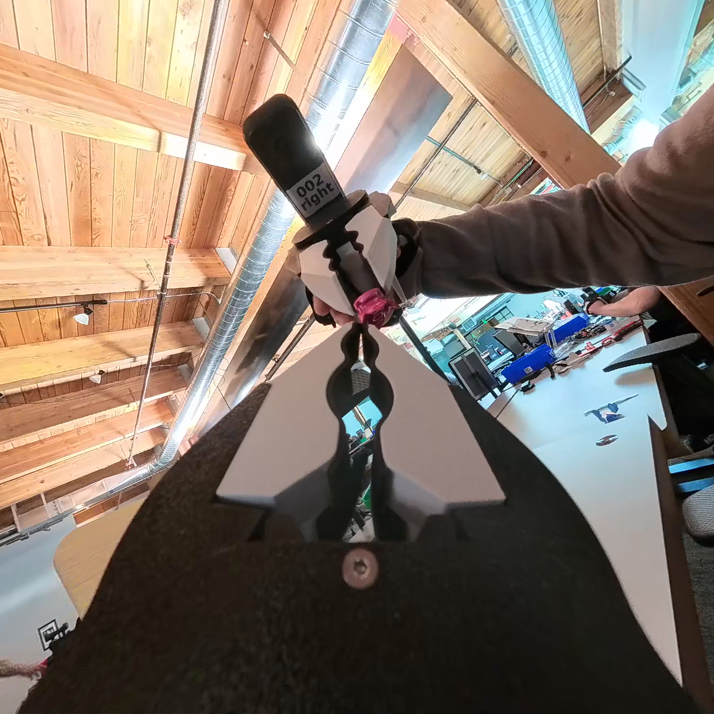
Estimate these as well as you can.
Is it point (x=239, y=280) or point (x=627, y=79) that's farther from the camera?
Point (x=627, y=79).

camera to point (x=408, y=420) distance pls
~0.3 ft.

Find the distance between point (x=102, y=276) and the camera.
~7.9 ft.

Point (x=85, y=531) is how far from the camera?
~1.7 ft.

Which is the closer of the two, point (x=138, y=253) or point (x=4, y=466)?
Point (x=138, y=253).

Using depth, how far is point (x=408, y=420) from point (x=239, y=280)?
~9.6 ft.

distance point (x=4, y=466) and point (x=85, y=531)
~18.8 ft.

